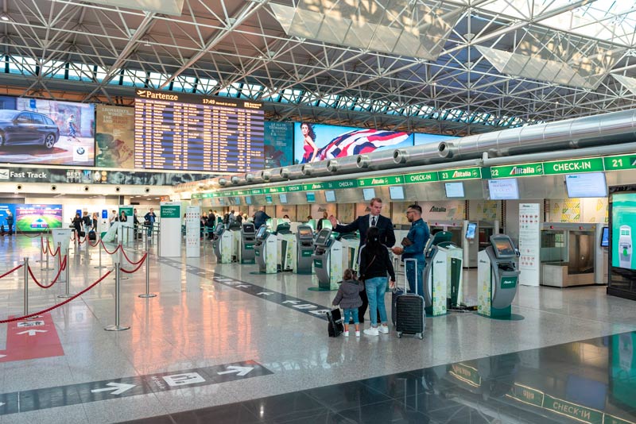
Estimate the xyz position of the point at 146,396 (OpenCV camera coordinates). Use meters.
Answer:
(-1.39, 1.50, 4.05)

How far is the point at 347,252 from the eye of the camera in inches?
430

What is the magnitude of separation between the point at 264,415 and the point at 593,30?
2056 centimetres

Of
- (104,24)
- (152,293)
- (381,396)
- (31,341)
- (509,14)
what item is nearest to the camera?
(381,396)

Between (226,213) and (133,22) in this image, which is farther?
(226,213)

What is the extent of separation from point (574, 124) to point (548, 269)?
139 inches

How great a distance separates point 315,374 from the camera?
464 centimetres

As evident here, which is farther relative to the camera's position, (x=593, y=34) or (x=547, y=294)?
(x=593, y=34)

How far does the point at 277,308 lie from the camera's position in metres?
8.02

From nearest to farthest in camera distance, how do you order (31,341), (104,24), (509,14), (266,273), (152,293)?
(31,341)
(152,293)
(266,273)
(509,14)
(104,24)

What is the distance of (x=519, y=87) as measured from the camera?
107 ft

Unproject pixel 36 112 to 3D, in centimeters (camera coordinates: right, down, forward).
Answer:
(-1529, -543, 2714)

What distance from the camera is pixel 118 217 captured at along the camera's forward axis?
2508cm

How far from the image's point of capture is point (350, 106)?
38844 mm

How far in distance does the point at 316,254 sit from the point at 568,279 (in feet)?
19.0

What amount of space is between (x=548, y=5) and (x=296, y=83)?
15.9m

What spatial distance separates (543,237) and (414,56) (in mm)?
7858

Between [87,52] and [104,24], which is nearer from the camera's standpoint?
[104,24]

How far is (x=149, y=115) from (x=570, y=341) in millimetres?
22898

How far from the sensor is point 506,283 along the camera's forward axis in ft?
24.2

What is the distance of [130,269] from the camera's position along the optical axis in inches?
529

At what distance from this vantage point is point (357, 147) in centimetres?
3597

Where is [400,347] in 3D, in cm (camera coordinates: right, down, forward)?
(94, 155, 570)
